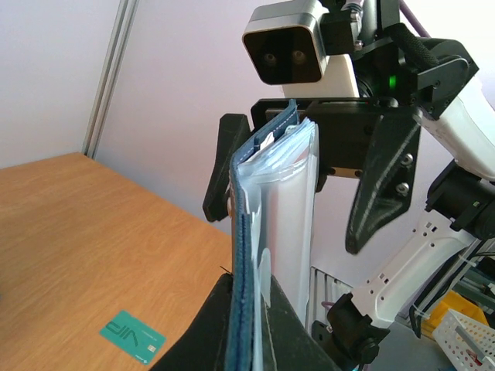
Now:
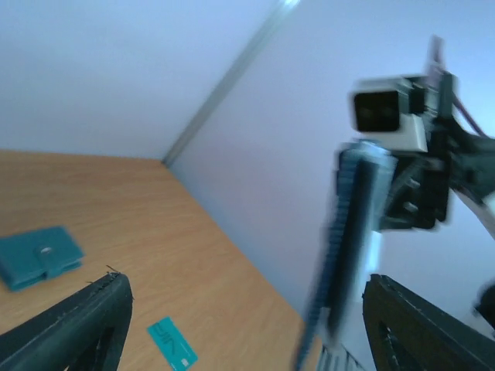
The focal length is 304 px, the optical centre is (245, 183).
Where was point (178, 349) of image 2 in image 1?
[141, 338]
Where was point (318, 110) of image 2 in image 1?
[222, 45]
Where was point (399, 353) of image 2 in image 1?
on the gripper
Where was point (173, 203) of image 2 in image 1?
[105, 193]
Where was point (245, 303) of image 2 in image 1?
[209, 266]
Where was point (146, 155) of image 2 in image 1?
[60, 152]
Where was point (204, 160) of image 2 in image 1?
[126, 137]
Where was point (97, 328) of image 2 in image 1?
on the gripper
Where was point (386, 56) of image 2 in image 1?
out of view
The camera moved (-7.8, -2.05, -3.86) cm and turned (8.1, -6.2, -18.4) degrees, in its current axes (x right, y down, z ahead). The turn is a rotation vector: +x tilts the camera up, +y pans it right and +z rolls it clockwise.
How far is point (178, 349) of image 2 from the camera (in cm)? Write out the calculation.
In image 1: (141, 338)
Lens distortion: small
With the camera's turn undone = (141, 338) rotated by (-8.1, 6.2, 18.4) degrees = (118, 350)
Parallax in x = 118 - 178 = -60 px
Pixels from centre = 118 - 245 = -127 px
Depth = (focal length · move right - pixels from centre · move ahead) / parallax = (304 · (-7.8) - (-127) · (-3.86)) / (-60) = (-2371.2 - 490.22) / (-60) = -2861.42 / (-60) = 47.7 cm
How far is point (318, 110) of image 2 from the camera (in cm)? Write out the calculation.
In image 1: (222, 45)
Lens distortion: small
With the camera's turn undone = (222, 45) rotated by (-8.1, 6.2, 18.4) degrees = (291, 98)
Parallax in x = 291 - 318 = -27 px
Pixels from centre = 291 - 245 = 46 px
Depth = (focal length · move right - pixels from centre · move ahead) / parallax = (304 · (-7.8) - 46 · (-3.86)) / (-27) = (-2371.2 - (-177.56)) / (-27) = -2193.64 / (-27) = 81.2 cm
